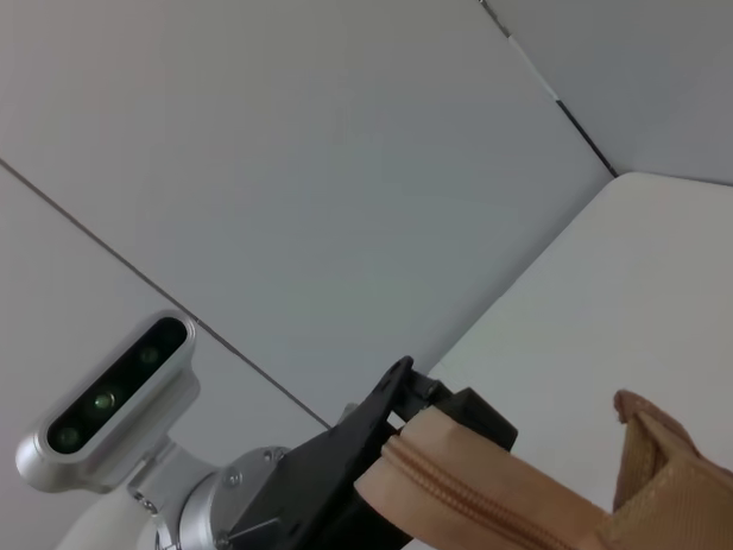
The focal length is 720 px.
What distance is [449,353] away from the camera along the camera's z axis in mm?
738

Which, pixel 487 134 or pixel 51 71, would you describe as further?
pixel 487 134

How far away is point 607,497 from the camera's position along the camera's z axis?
0.485 metres

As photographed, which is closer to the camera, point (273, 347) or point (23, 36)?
point (23, 36)

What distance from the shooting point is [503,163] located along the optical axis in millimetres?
736

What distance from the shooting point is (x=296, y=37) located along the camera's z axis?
2.119 feet

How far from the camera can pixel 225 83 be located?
63.6 centimetres

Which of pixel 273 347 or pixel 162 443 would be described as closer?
pixel 162 443

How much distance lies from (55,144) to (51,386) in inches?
8.44

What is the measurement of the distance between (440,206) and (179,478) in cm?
46.4

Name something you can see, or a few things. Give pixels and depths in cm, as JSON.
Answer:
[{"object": "strip", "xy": [481, 504], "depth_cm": 17.5}]

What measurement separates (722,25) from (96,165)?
0.489 m

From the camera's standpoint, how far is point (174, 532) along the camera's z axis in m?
0.308

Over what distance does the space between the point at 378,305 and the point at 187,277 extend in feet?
0.629

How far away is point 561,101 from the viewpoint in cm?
72.8

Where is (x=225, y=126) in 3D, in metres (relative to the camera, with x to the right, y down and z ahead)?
(-0.126, -0.132, 0.644)

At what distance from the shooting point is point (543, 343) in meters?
0.642

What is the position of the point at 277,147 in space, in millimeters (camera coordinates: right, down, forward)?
(-82, -117, 663)
